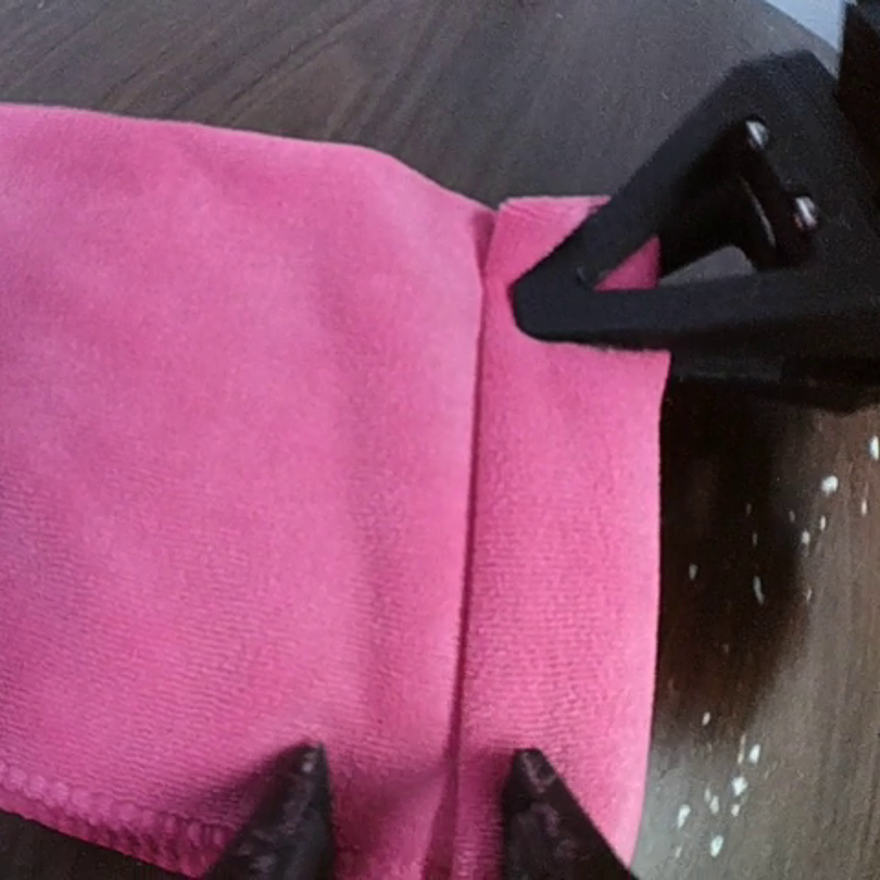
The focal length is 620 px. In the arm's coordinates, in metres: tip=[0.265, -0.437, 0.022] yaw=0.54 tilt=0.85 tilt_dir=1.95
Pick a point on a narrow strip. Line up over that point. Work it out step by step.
Narrow strip: at (571, 550)
Going straight down, the gripper lands at: (418, 778)
Gap right in the picture ≈ 0.024 m
Gap up in the picture ≈ 0.038 m
Picture right, in the arm's axes = (cos(yaw), sin(yaw)) = (cos(0.54), sin(0.54)) = (0.858, 0.514)
Picture up, in the arm's axes = (-sin(yaw), cos(yaw)) = (-0.514, 0.858)
Move = gap right × picture right + gap up × picture up = 0.024 × (0.858, 0.514) + 0.038 × (-0.514, 0.858) = (0.001, 0.045) m
Goal = tip + move = (0.265, -0.437) + (0.001, 0.045) = (0.266, -0.392) m
Distance to move = √(0.001² + 0.045²) = 0.045 m
Already lined up (within 0.02 m)? 0.045 ≥ 0.02, so no
